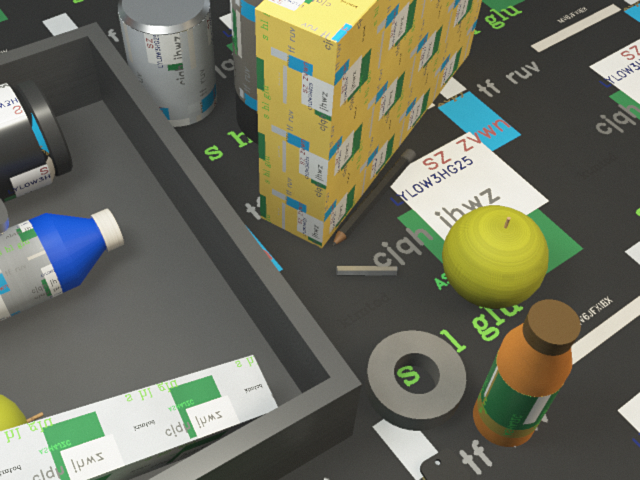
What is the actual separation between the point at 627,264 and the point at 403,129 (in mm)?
217

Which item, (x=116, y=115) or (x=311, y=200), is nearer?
(x=311, y=200)

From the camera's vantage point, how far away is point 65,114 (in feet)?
2.348

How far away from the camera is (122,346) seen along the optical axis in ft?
1.890

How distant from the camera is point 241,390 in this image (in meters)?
0.501

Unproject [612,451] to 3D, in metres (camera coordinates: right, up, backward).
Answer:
(0.199, -0.144, -0.547)

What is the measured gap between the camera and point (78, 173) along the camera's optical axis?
67.4 cm

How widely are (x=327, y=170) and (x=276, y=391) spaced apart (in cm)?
15.9

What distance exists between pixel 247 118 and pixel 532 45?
1.026ft

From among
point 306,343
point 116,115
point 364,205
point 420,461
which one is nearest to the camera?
point 306,343

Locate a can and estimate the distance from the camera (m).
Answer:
(172, 55), 0.647 m

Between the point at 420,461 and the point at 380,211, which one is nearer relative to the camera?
the point at 420,461

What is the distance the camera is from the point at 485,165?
0.704 metres

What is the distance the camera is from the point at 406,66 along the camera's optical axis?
624mm

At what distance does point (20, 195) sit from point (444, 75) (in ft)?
1.270

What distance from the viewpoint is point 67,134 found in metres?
0.701

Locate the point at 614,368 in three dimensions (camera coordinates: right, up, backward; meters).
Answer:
(0.215, -0.094, -0.586)

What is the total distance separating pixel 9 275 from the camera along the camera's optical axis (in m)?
0.548
